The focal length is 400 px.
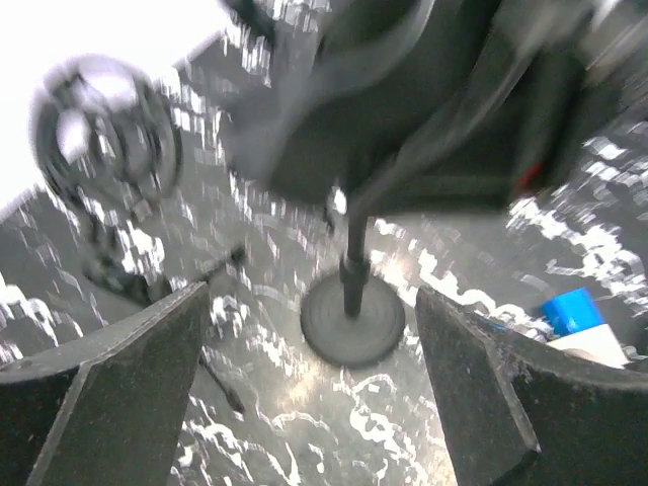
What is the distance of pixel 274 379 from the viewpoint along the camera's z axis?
1.350 ft

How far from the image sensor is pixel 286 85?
0.497ft

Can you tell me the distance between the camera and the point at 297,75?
0.148 m

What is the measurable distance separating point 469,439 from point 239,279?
37.8 cm

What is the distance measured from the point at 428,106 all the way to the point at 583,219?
0.415 metres

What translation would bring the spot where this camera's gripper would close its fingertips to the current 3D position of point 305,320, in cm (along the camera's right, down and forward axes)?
(-1.0, 6.1, 27.7)

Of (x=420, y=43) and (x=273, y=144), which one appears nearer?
(x=420, y=43)

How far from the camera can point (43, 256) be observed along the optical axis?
48.2 centimetres

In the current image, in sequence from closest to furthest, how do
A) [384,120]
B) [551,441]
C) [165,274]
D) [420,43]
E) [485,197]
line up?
[551,441]
[420,43]
[384,120]
[485,197]
[165,274]

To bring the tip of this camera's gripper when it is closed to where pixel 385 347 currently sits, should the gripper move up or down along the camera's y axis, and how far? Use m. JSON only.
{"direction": "down", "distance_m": 0.086}

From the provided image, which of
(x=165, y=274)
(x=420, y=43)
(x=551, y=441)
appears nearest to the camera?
(x=551, y=441)

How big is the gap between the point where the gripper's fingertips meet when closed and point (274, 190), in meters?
0.046

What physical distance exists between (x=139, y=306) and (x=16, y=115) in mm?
275

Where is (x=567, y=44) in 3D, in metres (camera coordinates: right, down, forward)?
(0.077, -0.062, 0.120)

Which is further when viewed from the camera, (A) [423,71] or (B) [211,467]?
(B) [211,467]

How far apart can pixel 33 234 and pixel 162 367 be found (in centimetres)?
50.2

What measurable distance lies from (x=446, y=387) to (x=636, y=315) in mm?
424

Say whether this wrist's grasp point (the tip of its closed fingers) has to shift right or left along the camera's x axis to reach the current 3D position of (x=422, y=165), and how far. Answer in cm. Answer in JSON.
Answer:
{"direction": "right", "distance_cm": 4.8}

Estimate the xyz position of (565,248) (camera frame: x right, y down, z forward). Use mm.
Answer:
(284, 3, 448)

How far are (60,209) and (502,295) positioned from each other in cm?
54.9

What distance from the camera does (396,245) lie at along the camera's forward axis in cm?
46.1

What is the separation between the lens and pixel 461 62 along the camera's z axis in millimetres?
137

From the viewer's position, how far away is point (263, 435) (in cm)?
39.1

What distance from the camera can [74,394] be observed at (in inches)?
2.67

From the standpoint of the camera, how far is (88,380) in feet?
0.236

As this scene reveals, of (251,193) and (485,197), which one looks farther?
(251,193)

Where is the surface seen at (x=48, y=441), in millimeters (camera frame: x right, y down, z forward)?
(-42, 31, 62)
